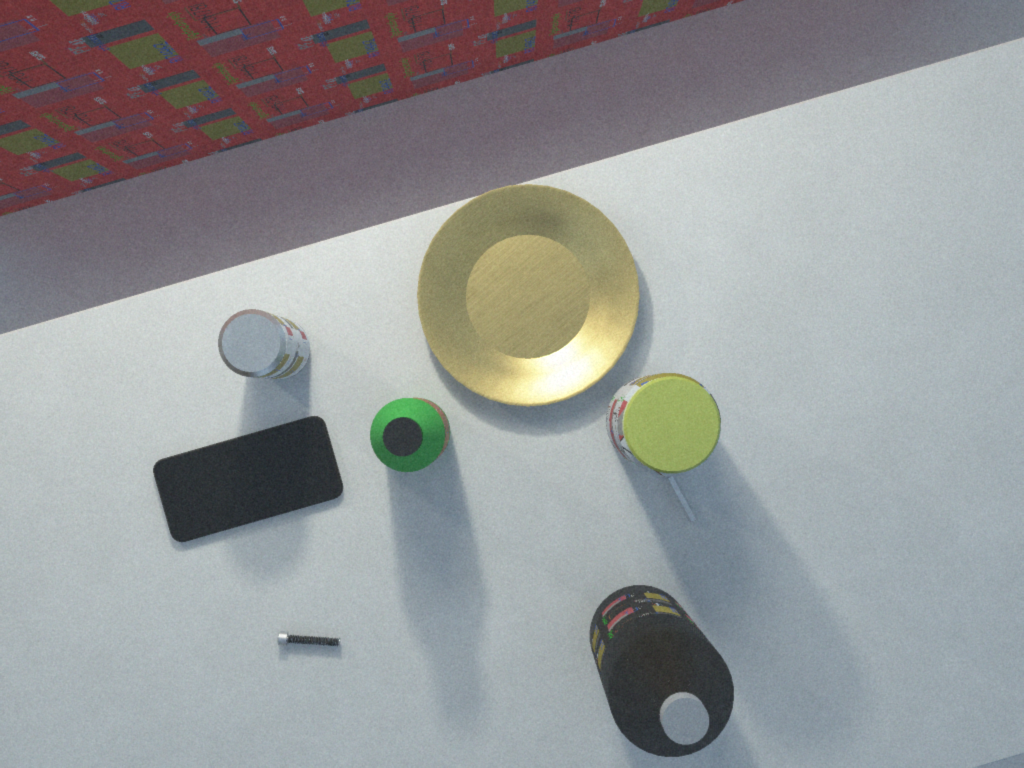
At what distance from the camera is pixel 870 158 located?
118.3 cm

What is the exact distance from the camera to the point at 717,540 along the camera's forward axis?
1180mm

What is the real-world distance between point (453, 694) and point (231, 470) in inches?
10.78

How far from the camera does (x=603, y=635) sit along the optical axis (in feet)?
3.501

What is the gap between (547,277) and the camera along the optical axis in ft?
3.865

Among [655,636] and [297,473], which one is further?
[297,473]

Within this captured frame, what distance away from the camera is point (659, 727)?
35.32 inches

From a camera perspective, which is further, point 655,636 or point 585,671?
point 585,671

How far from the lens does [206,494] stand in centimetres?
117.2

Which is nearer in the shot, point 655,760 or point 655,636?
point 655,636

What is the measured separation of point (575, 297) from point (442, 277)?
0.117 meters

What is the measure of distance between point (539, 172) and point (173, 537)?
994mm

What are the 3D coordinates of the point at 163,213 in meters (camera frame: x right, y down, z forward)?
(-0.513, -0.251, 1.996)

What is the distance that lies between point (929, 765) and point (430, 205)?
3.676 ft

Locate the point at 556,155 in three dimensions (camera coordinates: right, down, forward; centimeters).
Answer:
(6.6, -33.7, 199.7)

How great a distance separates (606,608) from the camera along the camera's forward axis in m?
1.136

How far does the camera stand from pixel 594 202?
1.183 m
